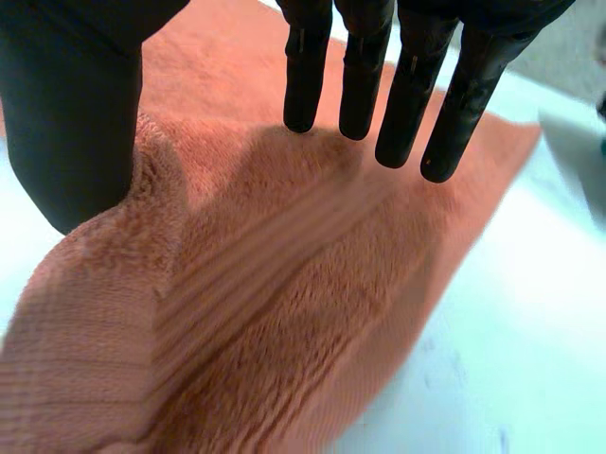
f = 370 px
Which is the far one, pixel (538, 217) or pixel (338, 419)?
pixel (538, 217)
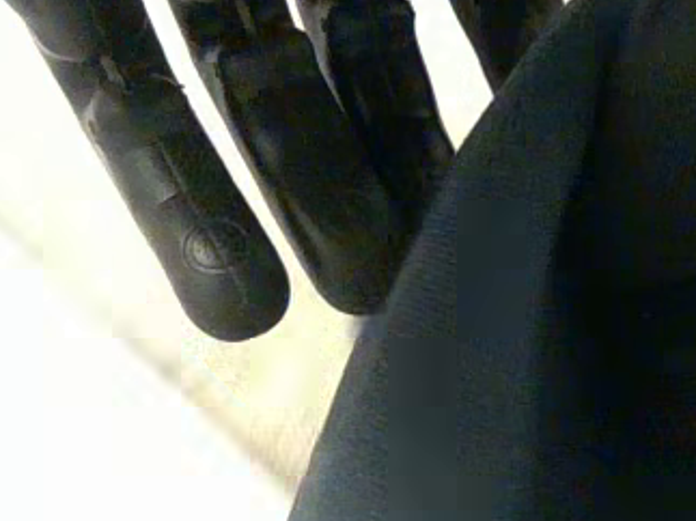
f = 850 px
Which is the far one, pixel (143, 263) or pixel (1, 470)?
pixel (143, 263)
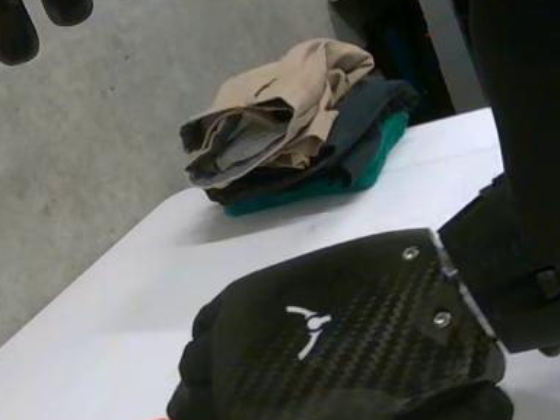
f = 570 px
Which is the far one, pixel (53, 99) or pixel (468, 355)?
pixel (53, 99)
